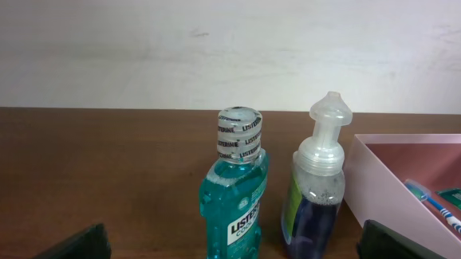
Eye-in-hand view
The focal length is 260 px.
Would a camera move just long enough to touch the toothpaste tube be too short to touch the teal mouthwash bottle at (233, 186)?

No.

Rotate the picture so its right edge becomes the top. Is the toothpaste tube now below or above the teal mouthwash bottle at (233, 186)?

Above.

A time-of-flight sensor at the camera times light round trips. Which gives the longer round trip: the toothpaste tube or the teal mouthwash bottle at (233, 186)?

The toothpaste tube.

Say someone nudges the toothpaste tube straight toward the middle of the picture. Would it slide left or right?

Left.

